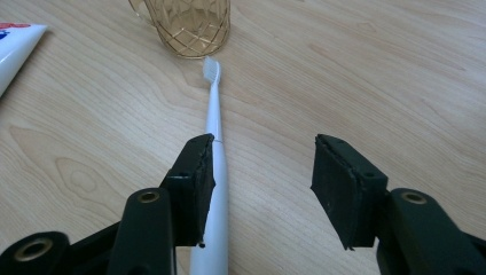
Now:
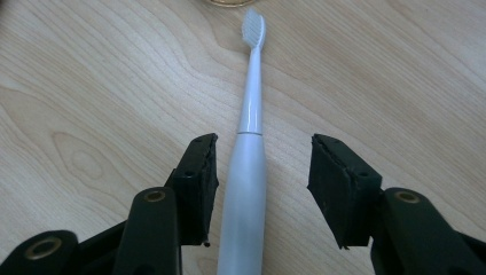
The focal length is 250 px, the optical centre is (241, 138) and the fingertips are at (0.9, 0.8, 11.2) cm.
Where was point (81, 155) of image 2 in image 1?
[79, 174]
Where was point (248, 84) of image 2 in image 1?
[209, 108]
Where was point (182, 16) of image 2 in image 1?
[161, 67]
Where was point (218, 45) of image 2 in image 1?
[188, 85]
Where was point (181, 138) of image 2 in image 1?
[161, 154]
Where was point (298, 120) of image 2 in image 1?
[251, 132]
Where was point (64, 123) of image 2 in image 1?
[66, 150]
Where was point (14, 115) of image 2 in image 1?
[25, 147]
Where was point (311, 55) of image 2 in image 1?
[257, 86]
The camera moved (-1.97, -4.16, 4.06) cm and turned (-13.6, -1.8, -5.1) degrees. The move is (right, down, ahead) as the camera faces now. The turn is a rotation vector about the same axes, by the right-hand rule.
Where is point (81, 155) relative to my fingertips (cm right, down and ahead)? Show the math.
Same point in image 1: (79, 174)
Lens distortion: small
With the camera's turn undone = (79, 174) rotated by (13.6, 1.8, 5.1) degrees = (90, 100)
Disparity in y = 100 - 155 = -55 px
Pixels from centre = 100 - 138 = -38 px
Depth = (focal length * move down - pixels from centre * move ahead) / disparity = (250 * (-4.16) - (-38) * 4.06) / (-55) = (-1040 - (-154.28)) / (-55) = -885.72 / (-55) = 16.1 cm
Right of the camera = (x - centre x) * depth / focal length = (81 - 241) * 16.1 / 250 = -10.3 cm
Down from the camera = (y - centre y) * depth / focal length = (155 - 138) * 16.1 / 250 = 1.1 cm
From the fingertips = (right, down, depth) - fingertips = (-10.3, 1.1, 16.1) - (0.9, 0.8, 11.2) = (-11.2, 0.3, 4.9) cm
Between the fingers? no
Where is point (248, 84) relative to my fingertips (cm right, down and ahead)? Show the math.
Same point in image 1: (209, 108)
Lens distortion: small
With the camera's turn undone = (209, 108) rotated by (13.6, 1.8, 5.1) degrees = (221, 42)
Disparity in y = 42 - 84 = -42 px
Pixels from centre = 42 - 138 = -96 px
Depth = (focal length * move down - pixels from centre * move ahead) / disparity = (250 * (-4.16) - (-96) * 4.06) / (-42) = (-1040 - (-389.76)) / (-42) = -650.24 / (-42) = 15.5 cm
Right of the camera = (x - centre x) * depth / focal length = (248 - 241) * 15.5 / 250 = 0.4 cm
Down from the camera = (y - centre y) * depth / focal length = (84 - 138) * 15.5 / 250 = -3.3 cm
From the fingertips = (right, down, depth) - fingertips = (0.4, -3.3, 15.5) - (0.9, 0.8, 11.2) = (-0.5, -4.1, 4.3) cm
Between the fingers? no
